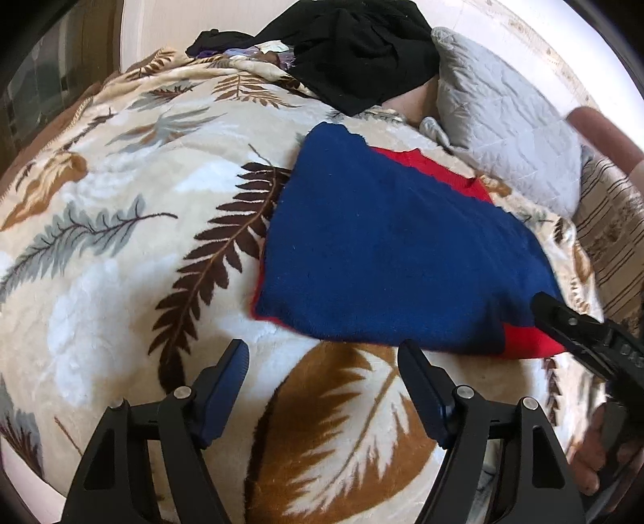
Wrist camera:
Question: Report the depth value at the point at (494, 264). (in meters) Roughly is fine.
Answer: The depth is 0.21 meters.

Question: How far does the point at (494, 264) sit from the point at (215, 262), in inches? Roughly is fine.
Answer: It comes to 10 inches.

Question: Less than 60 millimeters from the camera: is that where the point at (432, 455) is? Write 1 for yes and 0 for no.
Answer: 0

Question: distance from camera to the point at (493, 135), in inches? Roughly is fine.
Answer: Estimated at 13 inches.

